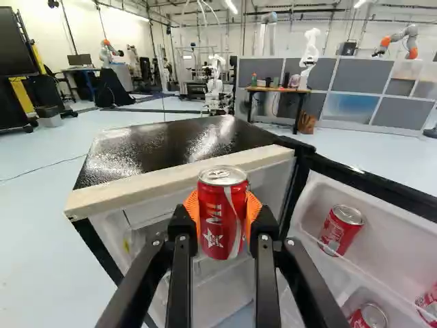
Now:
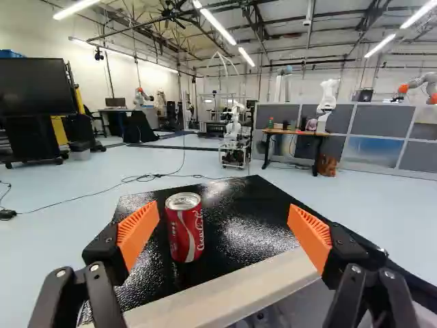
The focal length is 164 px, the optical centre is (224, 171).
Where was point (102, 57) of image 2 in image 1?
[56, 4]
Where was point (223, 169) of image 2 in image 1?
hidden
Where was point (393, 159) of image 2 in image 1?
[368, 116]
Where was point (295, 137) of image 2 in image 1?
[278, 95]
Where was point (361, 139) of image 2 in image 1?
[341, 96]
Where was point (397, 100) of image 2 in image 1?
[378, 55]
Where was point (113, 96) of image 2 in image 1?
[75, 53]
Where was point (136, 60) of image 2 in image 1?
[98, 6]
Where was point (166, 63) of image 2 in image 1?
[135, 9]
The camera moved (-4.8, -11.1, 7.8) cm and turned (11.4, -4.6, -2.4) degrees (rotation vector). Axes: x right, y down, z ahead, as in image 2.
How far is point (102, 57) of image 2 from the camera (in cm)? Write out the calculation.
Same point in image 1: (56, 4)
Lens distortion: too large to triangulate
Depth ≈ 467.5 cm
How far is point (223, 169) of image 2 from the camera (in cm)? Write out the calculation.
Same point in image 1: hidden, so can't triangulate
Depth ≈ 305.8 cm
